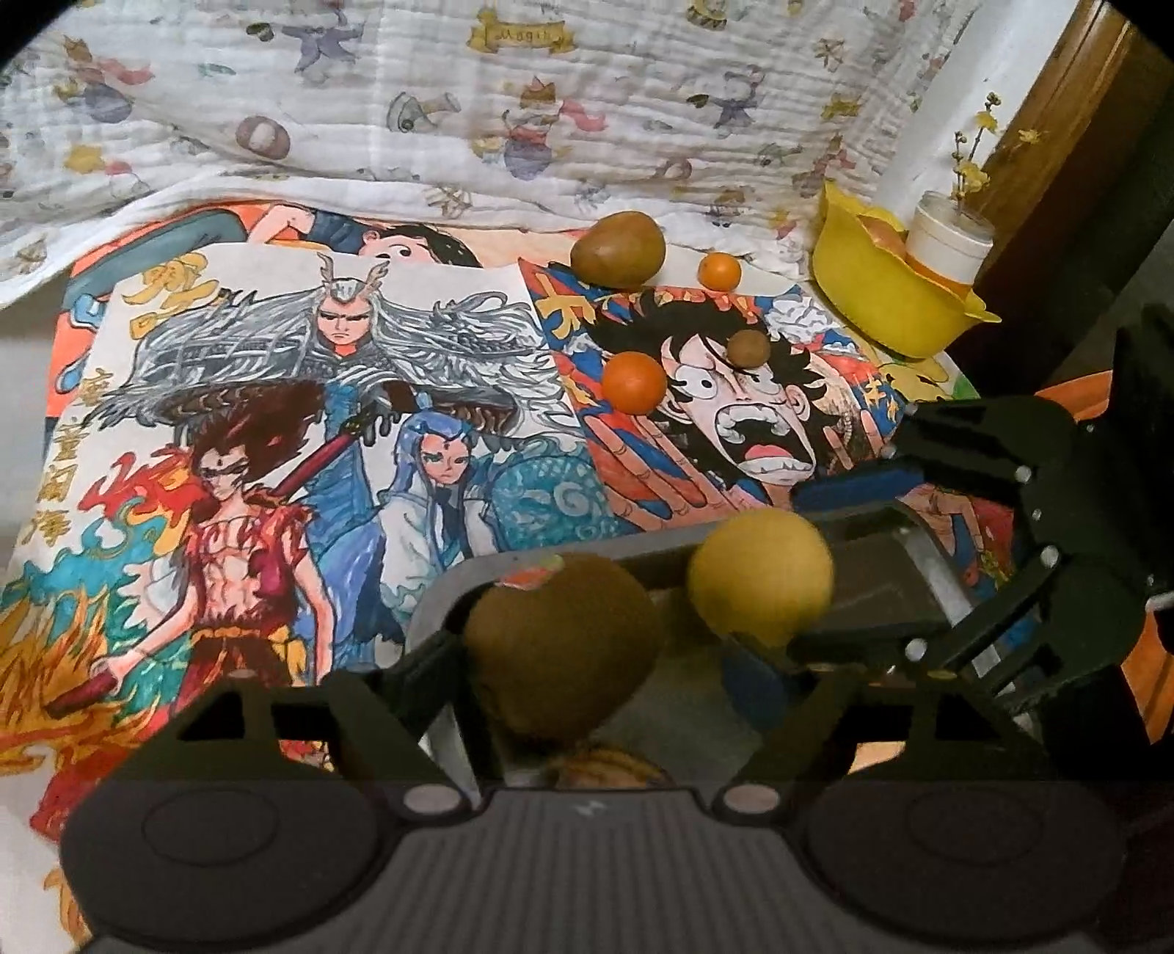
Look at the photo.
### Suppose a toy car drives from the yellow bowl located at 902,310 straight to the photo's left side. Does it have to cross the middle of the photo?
yes

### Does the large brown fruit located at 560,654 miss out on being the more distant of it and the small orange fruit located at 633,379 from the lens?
yes

